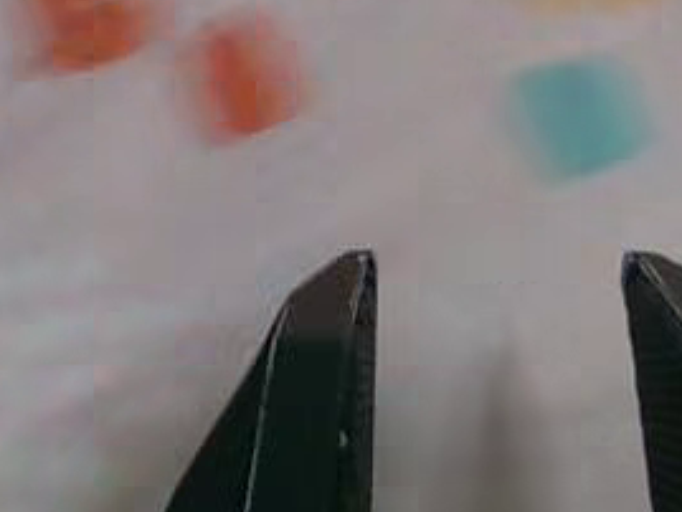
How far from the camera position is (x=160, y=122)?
7.55 inches

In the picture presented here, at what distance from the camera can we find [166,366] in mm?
179

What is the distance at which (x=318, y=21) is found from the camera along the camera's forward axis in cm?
19.7

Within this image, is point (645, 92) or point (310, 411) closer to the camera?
point (310, 411)

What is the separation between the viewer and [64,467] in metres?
0.18

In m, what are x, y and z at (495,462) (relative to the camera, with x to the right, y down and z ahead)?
(0.027, 0.035, 0.180)

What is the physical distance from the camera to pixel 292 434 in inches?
3.31

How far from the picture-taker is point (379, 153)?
18.7 centimetres

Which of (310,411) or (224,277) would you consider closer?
(310,411)

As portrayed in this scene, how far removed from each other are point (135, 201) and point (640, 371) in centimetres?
10.6

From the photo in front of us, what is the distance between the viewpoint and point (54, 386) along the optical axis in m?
0.18

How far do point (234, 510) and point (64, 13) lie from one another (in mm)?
150

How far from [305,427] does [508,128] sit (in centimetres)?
11.5

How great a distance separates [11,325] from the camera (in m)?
0.18

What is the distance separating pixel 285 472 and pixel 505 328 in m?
0.10

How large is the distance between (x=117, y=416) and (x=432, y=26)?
0.298ft

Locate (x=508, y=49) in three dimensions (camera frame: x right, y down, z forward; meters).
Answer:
(0.032, -0.040, 0.193)

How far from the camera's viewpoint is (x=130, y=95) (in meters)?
0.19

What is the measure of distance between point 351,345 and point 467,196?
3.75 inches

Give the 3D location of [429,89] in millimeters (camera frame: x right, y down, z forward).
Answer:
(17, -31, 190)
